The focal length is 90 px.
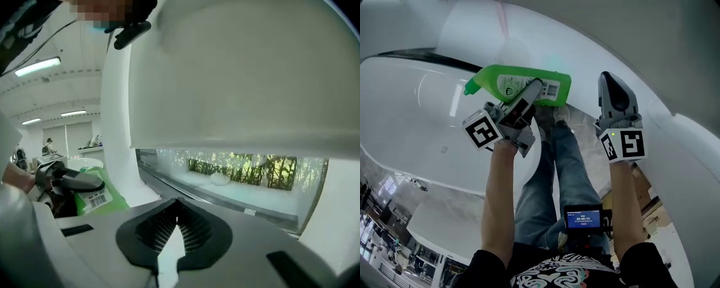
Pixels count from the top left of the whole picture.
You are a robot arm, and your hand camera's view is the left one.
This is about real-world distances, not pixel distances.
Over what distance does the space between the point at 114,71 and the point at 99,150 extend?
4.179 feet

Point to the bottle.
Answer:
(114, 198)

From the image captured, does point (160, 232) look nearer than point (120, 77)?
Yes

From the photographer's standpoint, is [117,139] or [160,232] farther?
[117,139]

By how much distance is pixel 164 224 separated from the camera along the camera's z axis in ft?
0.241

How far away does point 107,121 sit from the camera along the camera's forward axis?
0.540m

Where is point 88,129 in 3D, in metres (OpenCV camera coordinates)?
(-4.851, -0.896, 3.857)

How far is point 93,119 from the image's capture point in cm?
395.8

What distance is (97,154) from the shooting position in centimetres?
123.2

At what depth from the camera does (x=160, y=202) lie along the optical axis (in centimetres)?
8.6

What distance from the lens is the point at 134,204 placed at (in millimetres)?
538

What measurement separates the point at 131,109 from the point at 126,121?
0.096 meters

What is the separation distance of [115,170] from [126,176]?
0.092 m

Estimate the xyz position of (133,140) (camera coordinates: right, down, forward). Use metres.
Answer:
(-0.322, -0.029, 0.617)

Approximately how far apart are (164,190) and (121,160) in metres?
0.384

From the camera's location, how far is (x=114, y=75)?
1.739 feet

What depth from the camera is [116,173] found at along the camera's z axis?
577 mm
